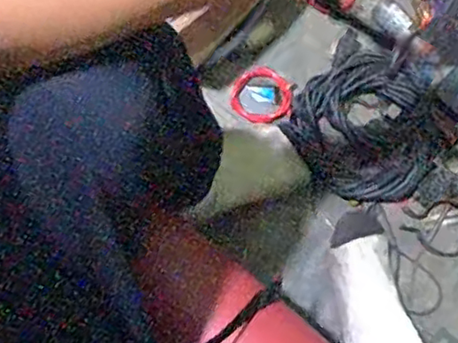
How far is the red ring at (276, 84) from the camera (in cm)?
82.7
